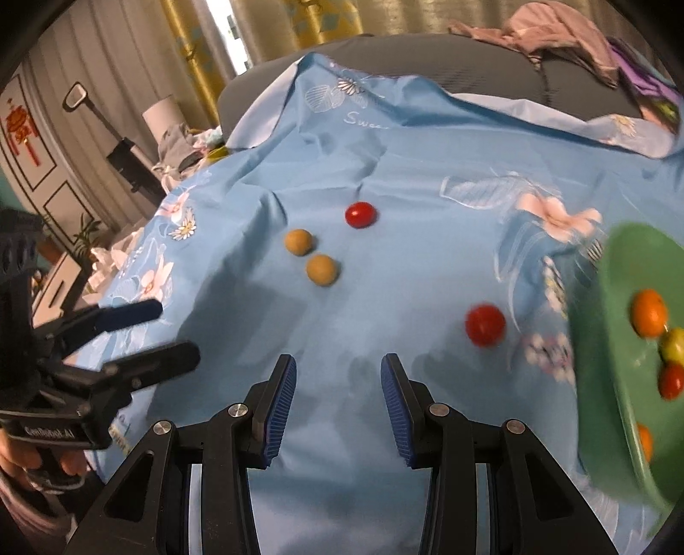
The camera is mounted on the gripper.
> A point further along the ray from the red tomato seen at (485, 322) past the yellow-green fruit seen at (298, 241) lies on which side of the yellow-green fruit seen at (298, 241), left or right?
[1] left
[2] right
[1]
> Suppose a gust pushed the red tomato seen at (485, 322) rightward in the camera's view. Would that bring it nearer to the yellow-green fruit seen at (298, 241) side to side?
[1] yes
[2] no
[2]
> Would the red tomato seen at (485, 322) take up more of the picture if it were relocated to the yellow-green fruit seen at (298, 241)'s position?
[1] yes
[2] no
[2]
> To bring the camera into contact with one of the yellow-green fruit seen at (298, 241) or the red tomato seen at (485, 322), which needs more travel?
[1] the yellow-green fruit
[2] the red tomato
[1]
